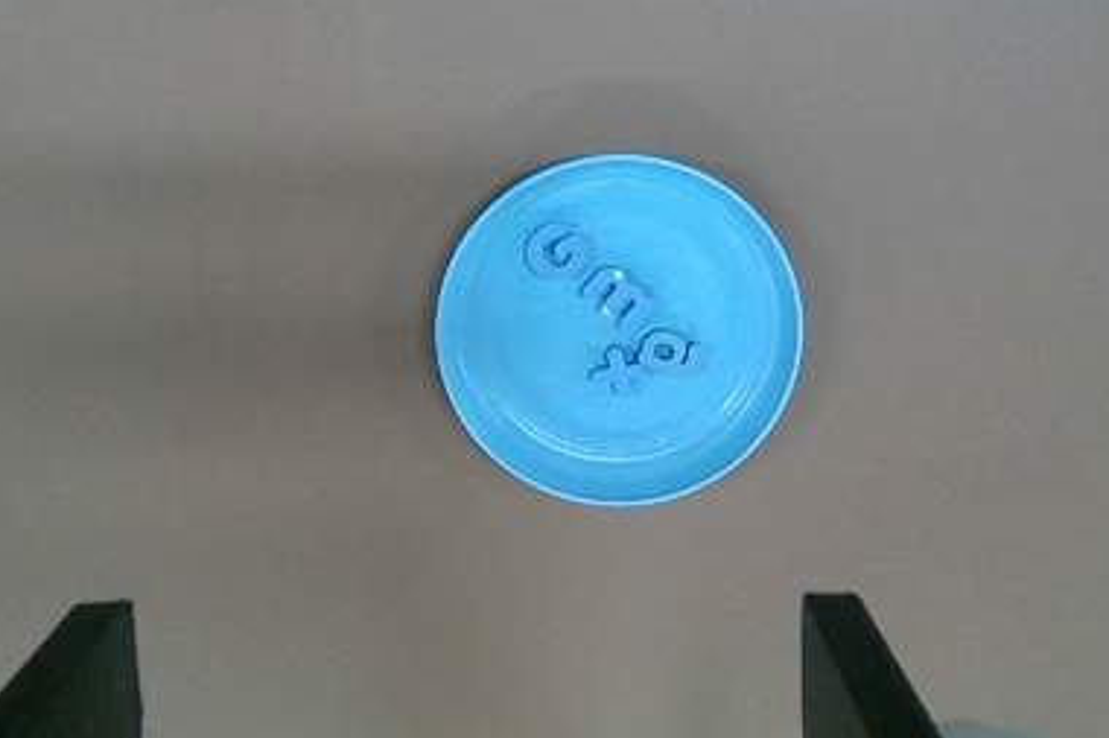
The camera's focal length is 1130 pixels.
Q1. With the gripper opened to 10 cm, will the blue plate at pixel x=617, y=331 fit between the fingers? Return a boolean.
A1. False

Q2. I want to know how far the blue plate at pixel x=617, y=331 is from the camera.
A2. Approx. 62.7 cm

